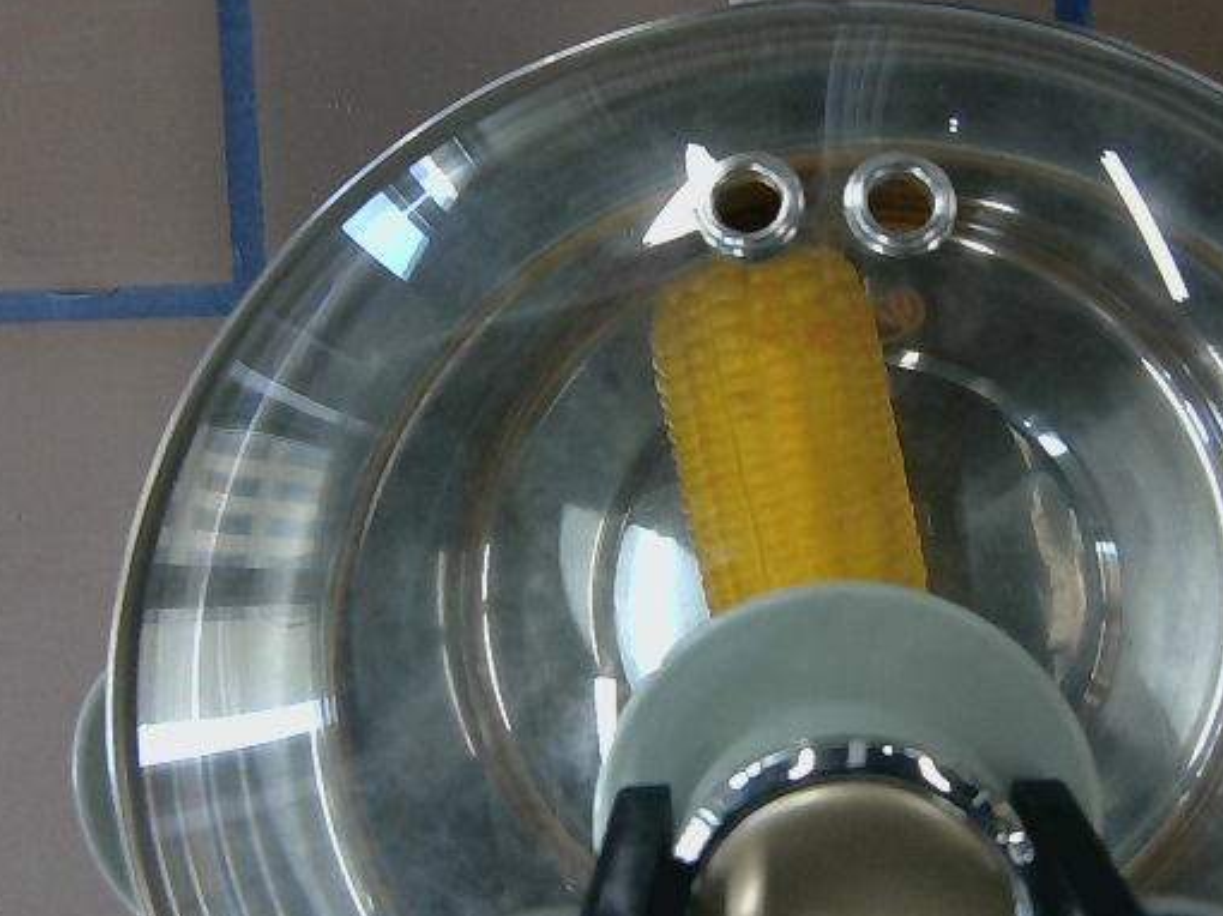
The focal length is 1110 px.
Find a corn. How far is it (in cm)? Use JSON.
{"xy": [768, 360], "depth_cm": 22.7}
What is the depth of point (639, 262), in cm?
21.3
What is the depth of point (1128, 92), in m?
0.187
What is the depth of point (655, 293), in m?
0.226
